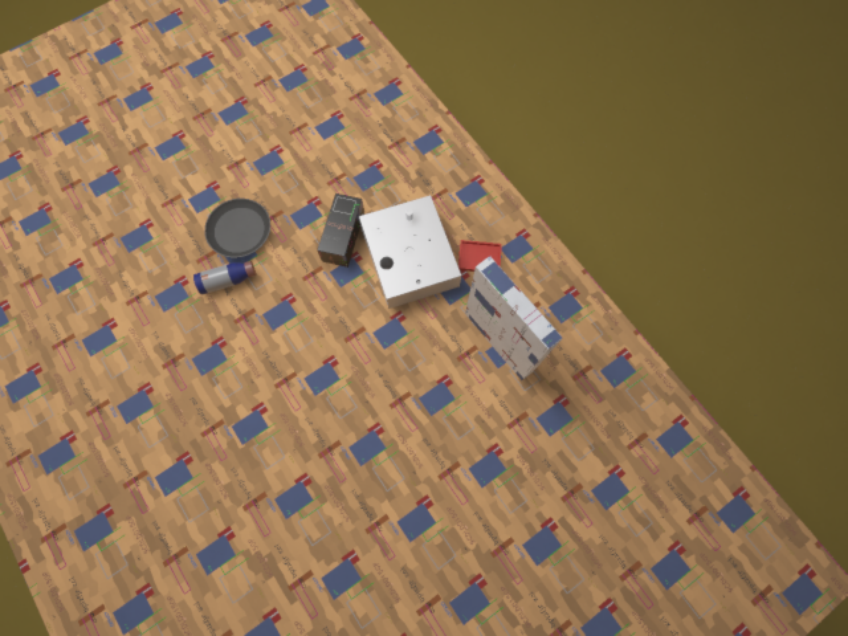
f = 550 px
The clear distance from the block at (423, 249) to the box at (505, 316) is 2.0 inches.
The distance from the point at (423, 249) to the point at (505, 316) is 10.1 inches.
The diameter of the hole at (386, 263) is 1.1 inches.
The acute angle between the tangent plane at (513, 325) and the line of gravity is 0 degrees.
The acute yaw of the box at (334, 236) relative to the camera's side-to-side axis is 77 degrees.
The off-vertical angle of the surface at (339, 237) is 90 degrees.
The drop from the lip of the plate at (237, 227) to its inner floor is 0.5 inches.
